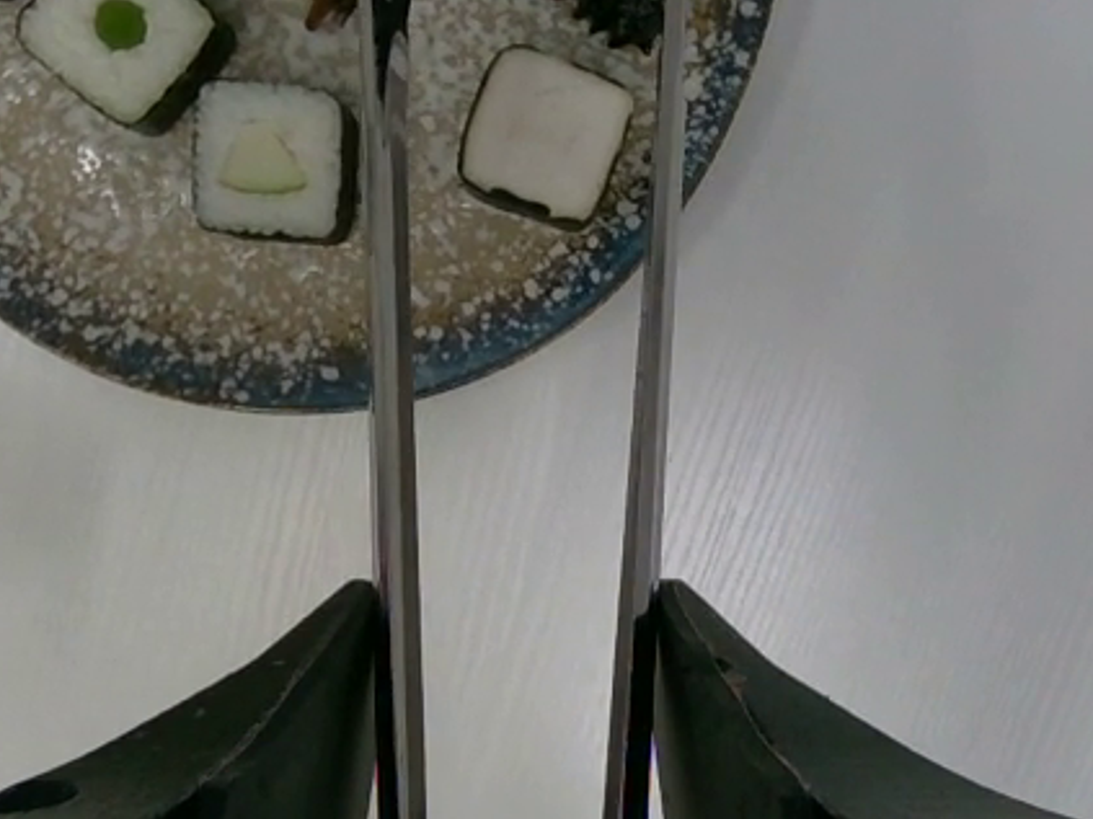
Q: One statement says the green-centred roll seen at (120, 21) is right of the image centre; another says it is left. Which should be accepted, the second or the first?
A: the second
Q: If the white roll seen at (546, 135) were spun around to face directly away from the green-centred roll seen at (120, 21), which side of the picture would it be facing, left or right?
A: right
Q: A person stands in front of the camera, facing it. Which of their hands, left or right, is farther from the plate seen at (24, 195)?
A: left
